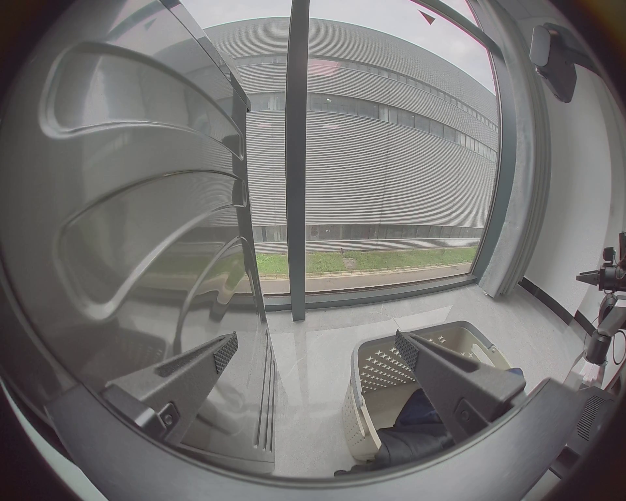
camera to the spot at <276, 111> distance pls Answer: 527 millimeters.
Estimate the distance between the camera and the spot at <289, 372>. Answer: 566 millimeters.
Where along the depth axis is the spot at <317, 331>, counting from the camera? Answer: 766 millimeters.
